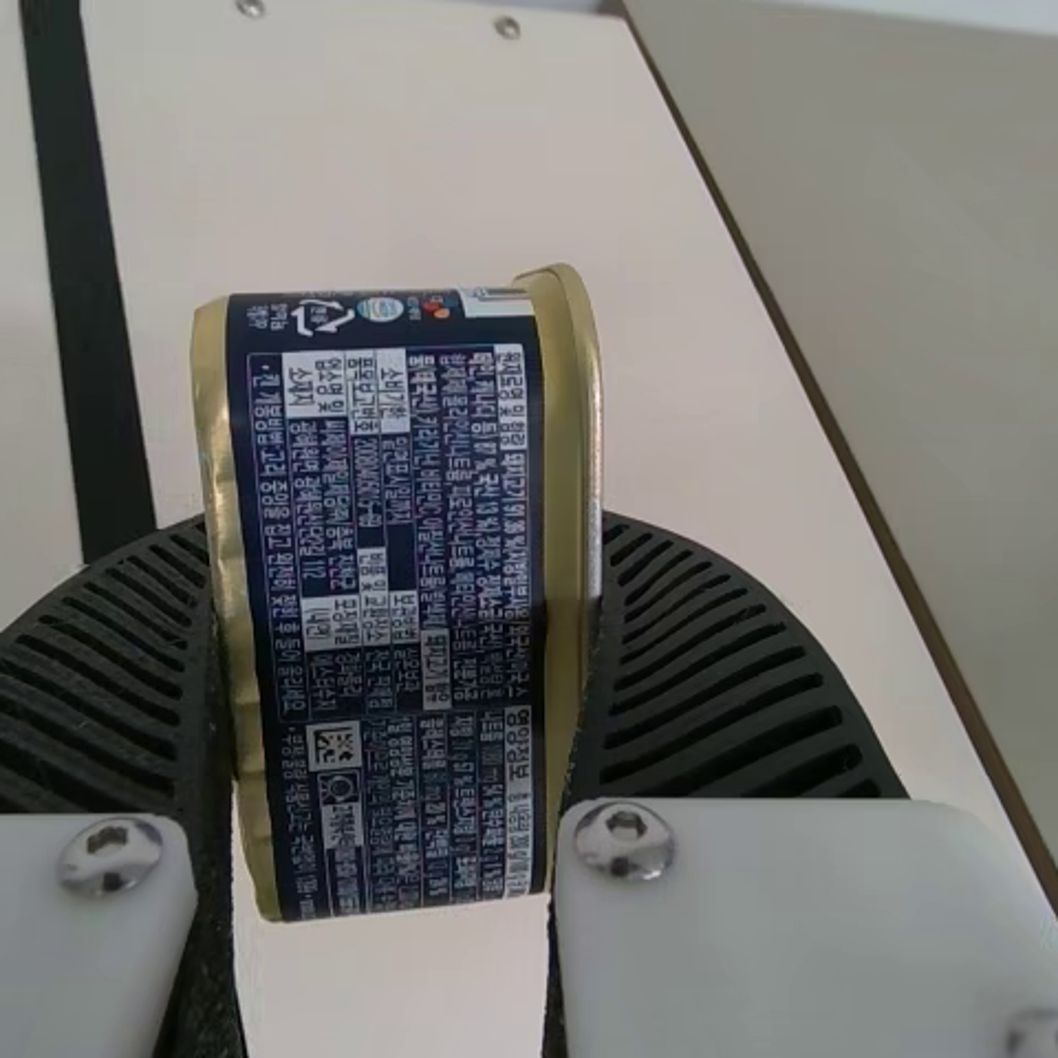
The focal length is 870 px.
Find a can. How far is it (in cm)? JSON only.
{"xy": [400, 441], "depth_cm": 9.8}
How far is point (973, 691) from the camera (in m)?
0.402
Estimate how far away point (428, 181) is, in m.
0.409
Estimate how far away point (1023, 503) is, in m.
0.469
